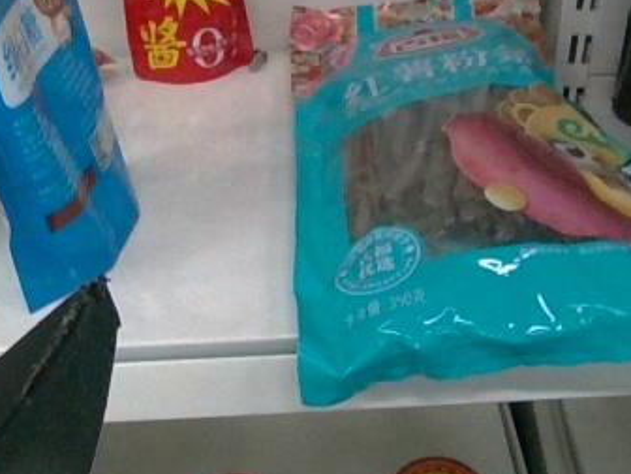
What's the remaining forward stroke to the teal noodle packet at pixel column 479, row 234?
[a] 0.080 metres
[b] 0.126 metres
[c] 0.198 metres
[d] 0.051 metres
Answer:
[c] 0.198 metres
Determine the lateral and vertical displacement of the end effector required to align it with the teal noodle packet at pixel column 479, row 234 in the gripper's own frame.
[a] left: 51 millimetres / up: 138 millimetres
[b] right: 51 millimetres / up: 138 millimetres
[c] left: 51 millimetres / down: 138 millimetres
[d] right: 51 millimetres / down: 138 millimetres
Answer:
[d] right: 51 millimetres / down: 138 millimetres
